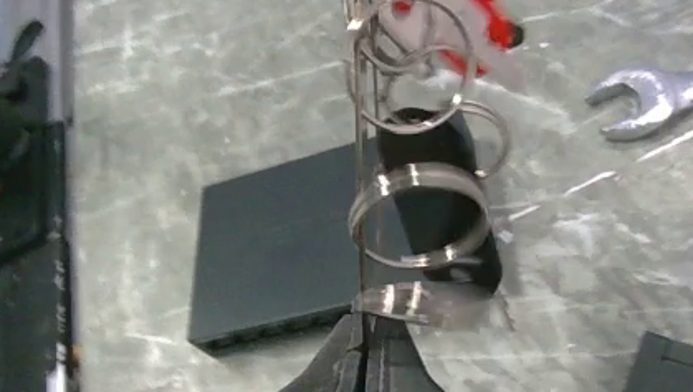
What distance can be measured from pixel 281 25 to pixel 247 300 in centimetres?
23.5

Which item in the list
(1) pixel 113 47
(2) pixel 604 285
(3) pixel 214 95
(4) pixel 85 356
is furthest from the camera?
(1) pixel 113 47

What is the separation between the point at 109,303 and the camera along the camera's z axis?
445 mm

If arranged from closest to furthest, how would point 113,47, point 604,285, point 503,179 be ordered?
point 604,285, point 503,179, point 113,47

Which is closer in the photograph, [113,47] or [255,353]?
[255,353]

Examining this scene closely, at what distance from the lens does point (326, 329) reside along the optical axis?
0.37 metres

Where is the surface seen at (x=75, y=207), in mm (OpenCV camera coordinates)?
(-185, 9, 509)

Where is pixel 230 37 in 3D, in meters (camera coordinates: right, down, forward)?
(-0.084, -0.116, 0.543)

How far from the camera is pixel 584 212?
1.138ft

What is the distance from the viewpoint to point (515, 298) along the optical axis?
0.34 m

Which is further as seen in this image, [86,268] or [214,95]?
[214,95]

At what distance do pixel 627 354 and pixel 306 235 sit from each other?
0.17 metres

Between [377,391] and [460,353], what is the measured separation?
9.62 inches

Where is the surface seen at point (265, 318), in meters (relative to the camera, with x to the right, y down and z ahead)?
(-0.040, 0.061, 0.359)

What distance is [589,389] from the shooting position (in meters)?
0.30

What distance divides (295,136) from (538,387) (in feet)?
0.74

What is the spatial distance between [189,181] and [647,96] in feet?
0.93

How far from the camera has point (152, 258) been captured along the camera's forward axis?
0.45 meters

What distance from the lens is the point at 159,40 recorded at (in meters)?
0.58

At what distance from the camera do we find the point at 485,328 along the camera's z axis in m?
0.34

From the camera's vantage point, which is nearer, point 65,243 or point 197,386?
point 197,386

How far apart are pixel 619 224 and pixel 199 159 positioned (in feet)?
0.90

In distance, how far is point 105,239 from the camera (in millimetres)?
479
